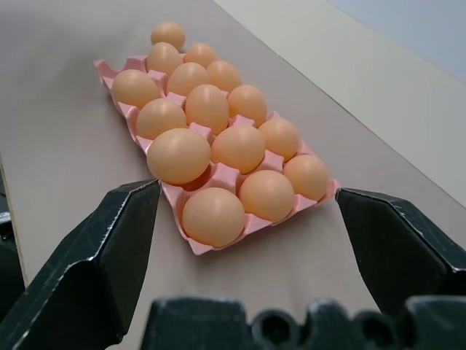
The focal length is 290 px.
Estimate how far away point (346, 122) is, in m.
0.36
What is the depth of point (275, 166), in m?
0.23
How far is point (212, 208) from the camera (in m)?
0.18
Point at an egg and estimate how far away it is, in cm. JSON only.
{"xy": [214, 218], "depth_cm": 17.7}
